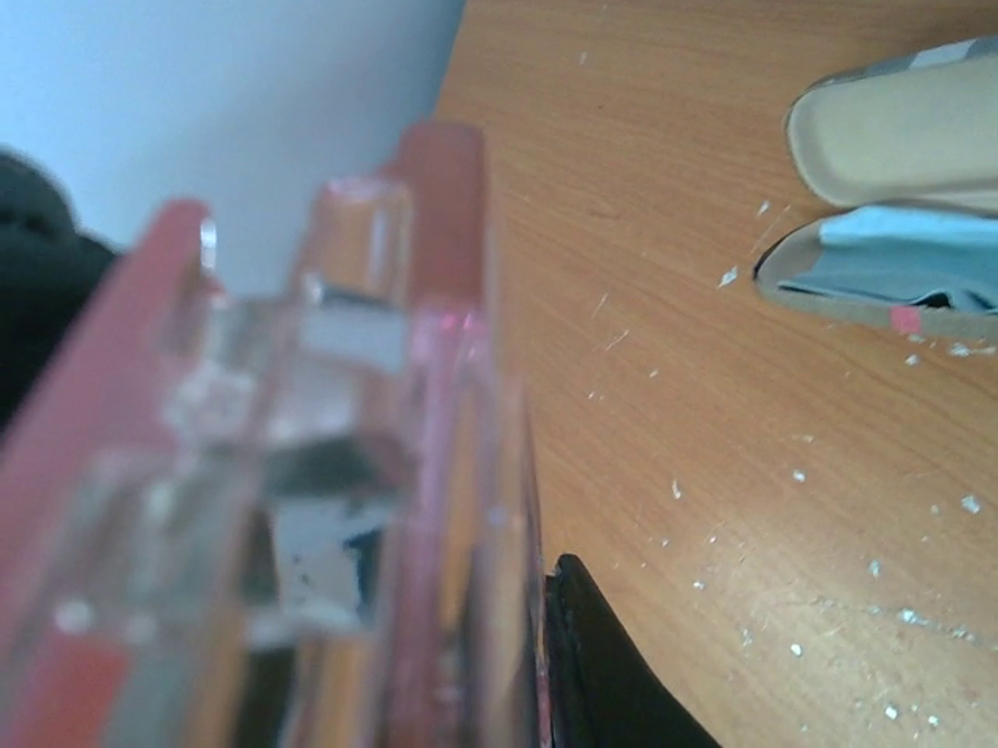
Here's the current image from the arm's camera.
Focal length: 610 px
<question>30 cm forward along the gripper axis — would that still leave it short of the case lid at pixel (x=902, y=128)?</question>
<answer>No</answer>
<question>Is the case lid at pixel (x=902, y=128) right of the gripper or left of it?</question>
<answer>Right</answer>
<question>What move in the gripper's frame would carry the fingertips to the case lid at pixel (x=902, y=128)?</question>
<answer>15.7 cm right, 4.7 cm up, 19.0 cm forward</answer>
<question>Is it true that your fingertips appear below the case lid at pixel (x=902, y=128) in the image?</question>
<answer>Yes</answer>
